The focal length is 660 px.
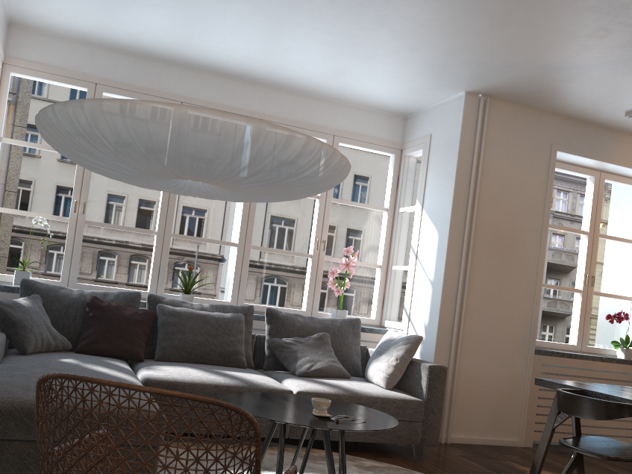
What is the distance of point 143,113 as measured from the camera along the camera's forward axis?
8.04ft

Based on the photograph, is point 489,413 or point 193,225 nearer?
point 489,413

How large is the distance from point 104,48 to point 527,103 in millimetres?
3436

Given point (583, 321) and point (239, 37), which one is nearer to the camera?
point (239, 37)

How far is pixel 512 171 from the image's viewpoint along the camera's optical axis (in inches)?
218

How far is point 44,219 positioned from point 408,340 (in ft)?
9.34

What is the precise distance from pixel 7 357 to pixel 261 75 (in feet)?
9.99

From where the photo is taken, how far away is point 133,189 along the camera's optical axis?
58850 millimetres

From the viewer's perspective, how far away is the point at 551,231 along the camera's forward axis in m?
57.8

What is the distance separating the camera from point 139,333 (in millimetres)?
4463

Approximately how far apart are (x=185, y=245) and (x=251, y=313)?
5450 cm

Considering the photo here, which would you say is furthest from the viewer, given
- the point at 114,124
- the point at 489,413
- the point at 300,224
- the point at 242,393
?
the point at 300,224

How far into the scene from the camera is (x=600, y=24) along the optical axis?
3974 millimetres

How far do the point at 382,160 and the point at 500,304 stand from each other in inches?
2034

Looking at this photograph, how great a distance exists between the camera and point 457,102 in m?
5.48

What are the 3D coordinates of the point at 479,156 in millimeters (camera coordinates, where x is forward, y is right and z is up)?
(5411, 1313, 646)

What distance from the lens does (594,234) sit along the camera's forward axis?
6.11m

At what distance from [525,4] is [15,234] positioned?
60517mm

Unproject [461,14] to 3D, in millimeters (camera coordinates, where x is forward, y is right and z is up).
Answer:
(4046, 865, 1323)

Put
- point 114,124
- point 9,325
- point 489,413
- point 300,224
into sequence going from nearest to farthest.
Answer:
point 114,124 → point 9,325 → point 489,413 → point 300,224

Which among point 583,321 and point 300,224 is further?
point 300,224

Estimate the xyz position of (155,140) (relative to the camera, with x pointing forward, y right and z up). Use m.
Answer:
(2.53, -0.62, 0.37)

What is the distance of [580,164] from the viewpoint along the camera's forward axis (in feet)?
19.8
